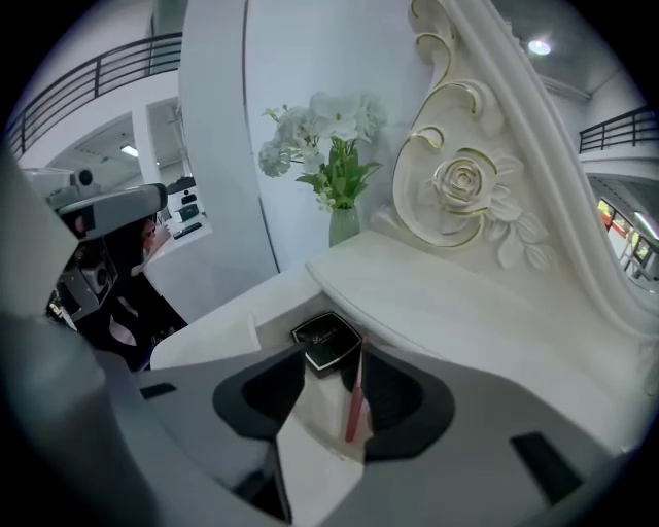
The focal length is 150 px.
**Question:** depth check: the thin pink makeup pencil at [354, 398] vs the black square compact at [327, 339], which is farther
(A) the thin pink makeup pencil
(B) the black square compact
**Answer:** (B) the black square compact

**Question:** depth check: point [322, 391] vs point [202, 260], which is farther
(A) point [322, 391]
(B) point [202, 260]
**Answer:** (B) point [202, 260]

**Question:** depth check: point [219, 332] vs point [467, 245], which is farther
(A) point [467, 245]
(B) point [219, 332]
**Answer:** (B) point [219, 332]

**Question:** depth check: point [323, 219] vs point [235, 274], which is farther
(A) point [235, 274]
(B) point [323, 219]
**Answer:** (A) point [235, 274]

